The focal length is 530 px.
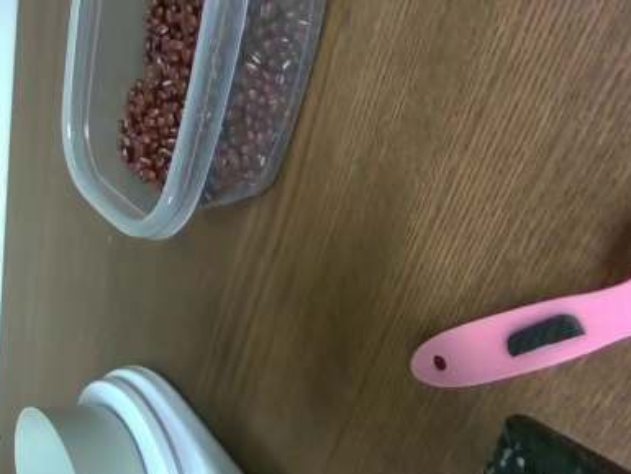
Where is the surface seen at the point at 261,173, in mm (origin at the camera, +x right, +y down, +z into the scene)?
(-26, -30, 251)

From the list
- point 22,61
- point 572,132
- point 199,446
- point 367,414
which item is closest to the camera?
point 572,132

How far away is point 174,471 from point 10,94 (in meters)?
0.43

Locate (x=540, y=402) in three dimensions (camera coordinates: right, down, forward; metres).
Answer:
(0.077, 0.058, 0.196)

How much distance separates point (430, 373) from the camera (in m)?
0.22

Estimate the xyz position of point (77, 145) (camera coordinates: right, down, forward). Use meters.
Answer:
(-0.125, -0.048, 0.266)

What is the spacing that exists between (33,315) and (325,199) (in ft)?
1.41

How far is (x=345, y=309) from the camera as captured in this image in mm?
249

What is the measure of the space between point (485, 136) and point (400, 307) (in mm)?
76

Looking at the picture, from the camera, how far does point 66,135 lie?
0.869 ft

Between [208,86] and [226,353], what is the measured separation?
0.573ft

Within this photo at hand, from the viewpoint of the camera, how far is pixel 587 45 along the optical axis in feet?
0.58

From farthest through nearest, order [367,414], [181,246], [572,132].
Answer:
[181,246]
[367,414]
[572,132]

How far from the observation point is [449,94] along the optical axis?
20.7 centimetres

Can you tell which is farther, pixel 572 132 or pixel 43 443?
pixel 43 443

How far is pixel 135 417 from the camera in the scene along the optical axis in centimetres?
31.9

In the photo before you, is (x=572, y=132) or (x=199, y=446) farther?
(x=199, y=446)

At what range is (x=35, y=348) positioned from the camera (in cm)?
54.1

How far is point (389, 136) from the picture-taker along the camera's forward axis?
22.6 centimetres

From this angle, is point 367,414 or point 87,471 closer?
point 367,414

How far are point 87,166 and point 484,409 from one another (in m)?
0.21

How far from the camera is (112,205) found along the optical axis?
0.24 metres

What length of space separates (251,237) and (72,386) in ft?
1.01
